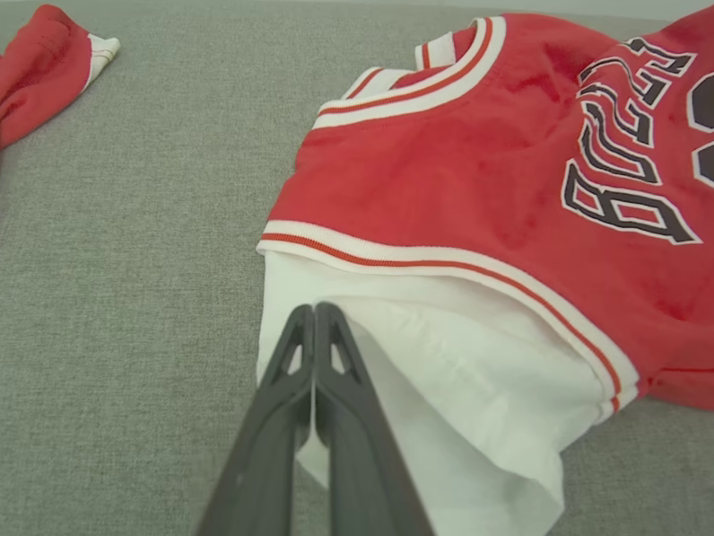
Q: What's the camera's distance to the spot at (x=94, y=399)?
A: about 14.9 cm
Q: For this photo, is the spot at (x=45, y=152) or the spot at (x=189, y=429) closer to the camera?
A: the spot at (x=189, y=429)
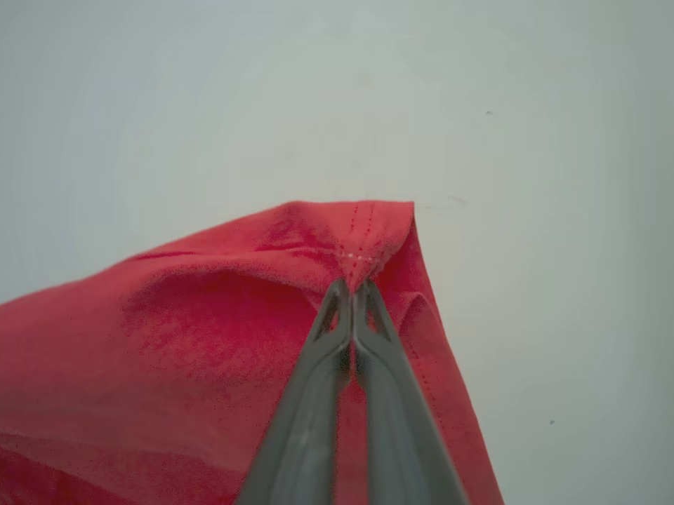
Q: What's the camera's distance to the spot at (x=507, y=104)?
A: about 41.5 cm
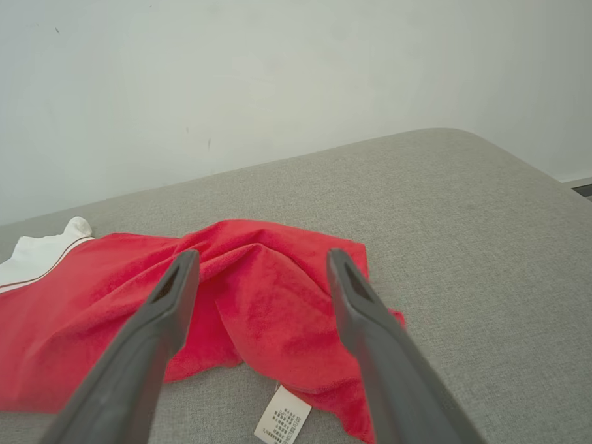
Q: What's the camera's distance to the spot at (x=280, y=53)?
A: about 54.9 cm
